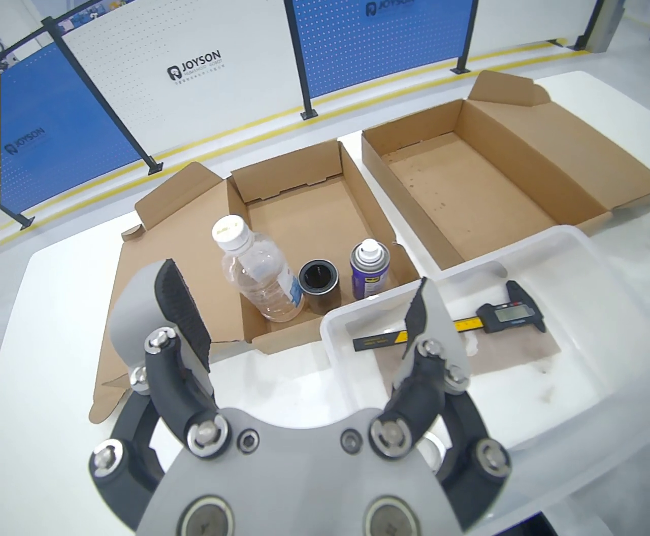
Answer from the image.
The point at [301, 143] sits 195.2 cm from the camera.
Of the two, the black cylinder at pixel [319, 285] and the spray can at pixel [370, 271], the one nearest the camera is the spray can.
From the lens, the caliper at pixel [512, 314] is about 28.5 cm away.
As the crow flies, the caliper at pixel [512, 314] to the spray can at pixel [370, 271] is 18.9 cm.
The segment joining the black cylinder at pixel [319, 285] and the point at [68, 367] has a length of 44.4 cm.
